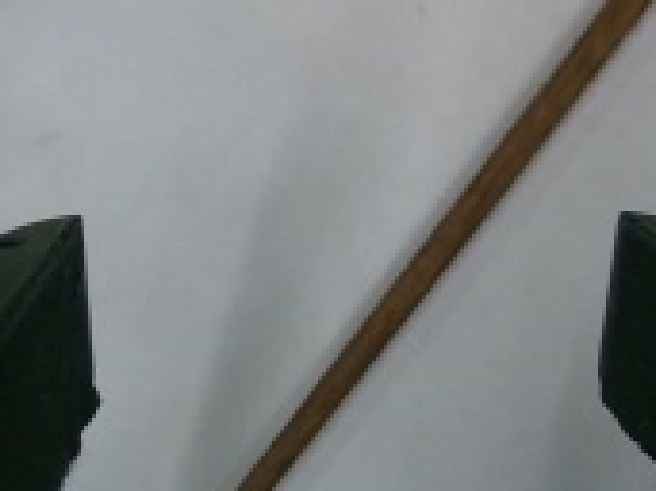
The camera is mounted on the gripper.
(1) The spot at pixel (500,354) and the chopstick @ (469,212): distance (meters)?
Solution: about 0.028m
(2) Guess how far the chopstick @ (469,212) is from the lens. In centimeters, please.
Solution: about 16.2cm
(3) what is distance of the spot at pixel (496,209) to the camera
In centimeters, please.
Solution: about 16.2cm
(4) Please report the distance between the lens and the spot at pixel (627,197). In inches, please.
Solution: about 6.4in
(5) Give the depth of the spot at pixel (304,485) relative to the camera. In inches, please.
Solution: about 6.3in
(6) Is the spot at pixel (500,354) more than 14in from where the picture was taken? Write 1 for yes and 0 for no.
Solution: 0
